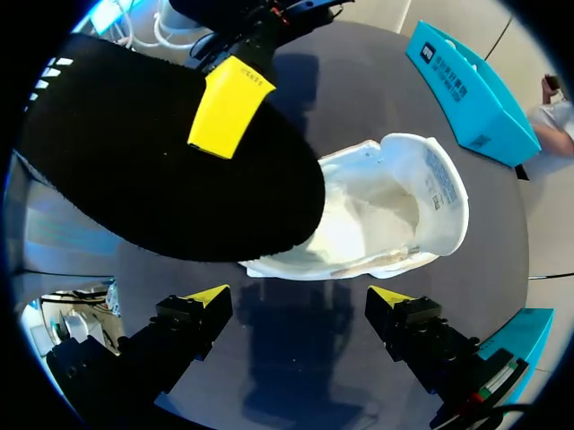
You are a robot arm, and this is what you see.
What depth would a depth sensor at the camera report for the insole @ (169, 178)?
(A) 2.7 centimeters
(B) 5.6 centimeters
(B)
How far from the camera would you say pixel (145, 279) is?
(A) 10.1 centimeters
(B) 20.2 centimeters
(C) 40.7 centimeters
(B)
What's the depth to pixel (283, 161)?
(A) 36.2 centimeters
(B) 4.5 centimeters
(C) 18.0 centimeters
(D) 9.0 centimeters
(D)
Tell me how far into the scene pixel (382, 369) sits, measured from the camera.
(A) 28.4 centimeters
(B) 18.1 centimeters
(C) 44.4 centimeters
(B)
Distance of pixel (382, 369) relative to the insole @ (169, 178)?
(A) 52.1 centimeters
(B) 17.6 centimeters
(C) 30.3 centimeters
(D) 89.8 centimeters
(C)
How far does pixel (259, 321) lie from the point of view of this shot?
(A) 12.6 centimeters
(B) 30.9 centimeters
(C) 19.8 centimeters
(C)
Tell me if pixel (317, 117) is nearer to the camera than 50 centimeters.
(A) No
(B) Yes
(B)
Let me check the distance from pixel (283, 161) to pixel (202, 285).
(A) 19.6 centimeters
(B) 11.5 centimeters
(A)
